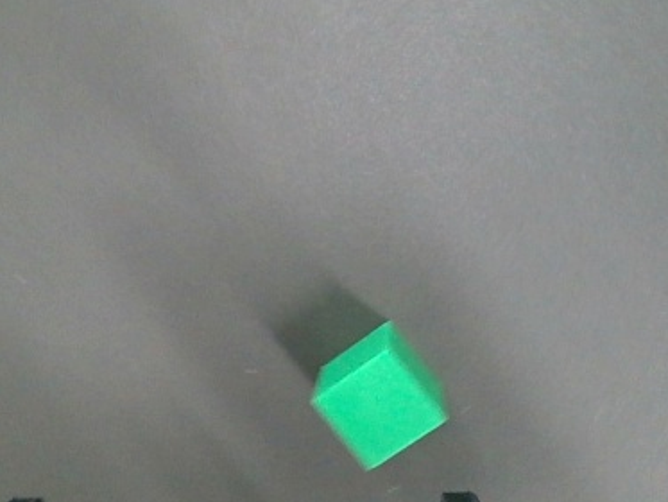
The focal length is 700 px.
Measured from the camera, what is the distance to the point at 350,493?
0.291 m

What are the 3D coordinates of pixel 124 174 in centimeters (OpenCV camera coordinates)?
(-8.2, -3.0, 26.9)

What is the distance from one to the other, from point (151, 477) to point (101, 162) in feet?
0.450

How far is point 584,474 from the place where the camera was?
0.283 m

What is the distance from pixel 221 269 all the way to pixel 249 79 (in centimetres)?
7.4

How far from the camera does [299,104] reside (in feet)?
0.854

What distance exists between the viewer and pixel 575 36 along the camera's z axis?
0.250 meters

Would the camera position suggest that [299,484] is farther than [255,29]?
Yes

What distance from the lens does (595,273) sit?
0.875 feet

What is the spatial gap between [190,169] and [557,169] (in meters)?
0.137

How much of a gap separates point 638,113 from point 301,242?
130mm

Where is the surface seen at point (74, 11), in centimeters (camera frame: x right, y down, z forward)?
(-9.8, -9.0, 25.8)

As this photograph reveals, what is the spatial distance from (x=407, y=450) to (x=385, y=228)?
0.305 feet

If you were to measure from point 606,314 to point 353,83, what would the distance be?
0.425 feet

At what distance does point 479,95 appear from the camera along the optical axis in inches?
10.09

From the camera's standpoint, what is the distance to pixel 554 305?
0.886 feet

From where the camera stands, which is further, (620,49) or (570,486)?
(570,486)

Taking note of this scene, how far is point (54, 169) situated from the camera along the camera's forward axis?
27.0 centimetres

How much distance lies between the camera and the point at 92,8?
257 mm

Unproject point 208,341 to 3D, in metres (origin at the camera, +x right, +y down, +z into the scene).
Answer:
(-0.052, 0.037, 0.281)

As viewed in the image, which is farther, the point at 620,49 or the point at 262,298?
the point at 262,298
